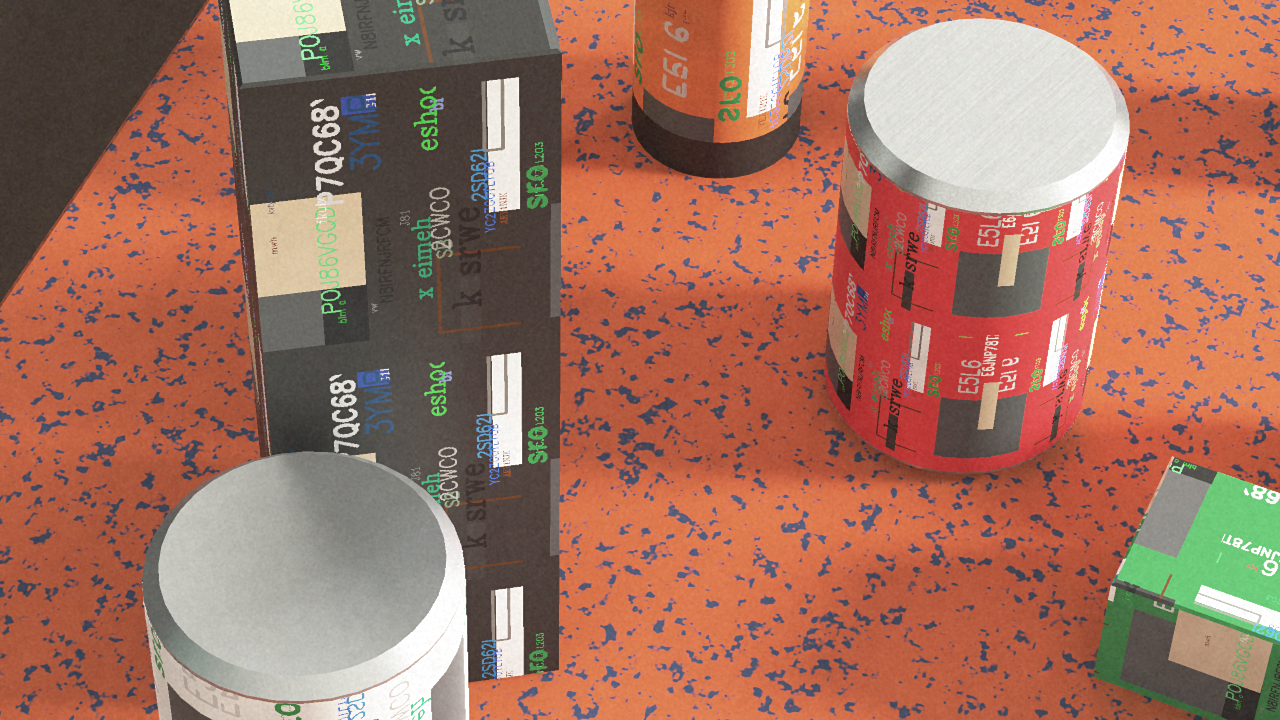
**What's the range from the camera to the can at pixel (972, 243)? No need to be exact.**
88 centimetres.

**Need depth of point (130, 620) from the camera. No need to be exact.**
91 centimetres.

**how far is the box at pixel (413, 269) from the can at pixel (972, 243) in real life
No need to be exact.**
17 centimetres.

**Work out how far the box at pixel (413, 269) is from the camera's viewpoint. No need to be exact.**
78 centimetres.

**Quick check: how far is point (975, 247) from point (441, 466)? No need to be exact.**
15 centimetres.

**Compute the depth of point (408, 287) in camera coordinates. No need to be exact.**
78 centimetres.

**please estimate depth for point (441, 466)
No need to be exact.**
83 centimetres.

